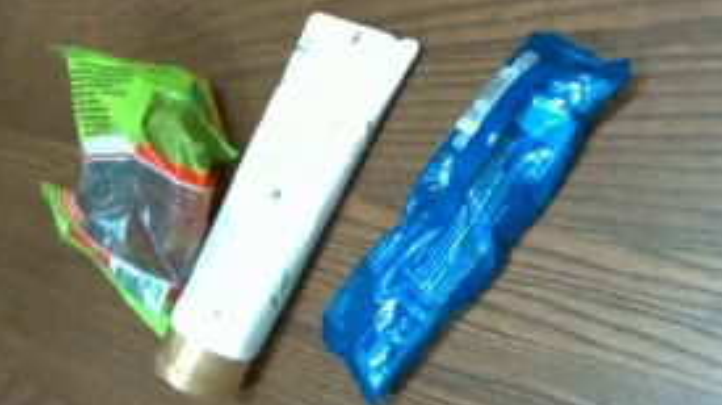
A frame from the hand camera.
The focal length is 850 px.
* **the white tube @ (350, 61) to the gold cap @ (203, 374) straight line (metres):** 0.18
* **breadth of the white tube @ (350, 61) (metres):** 0.05
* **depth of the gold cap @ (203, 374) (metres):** 0.44
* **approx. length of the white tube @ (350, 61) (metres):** 0.21
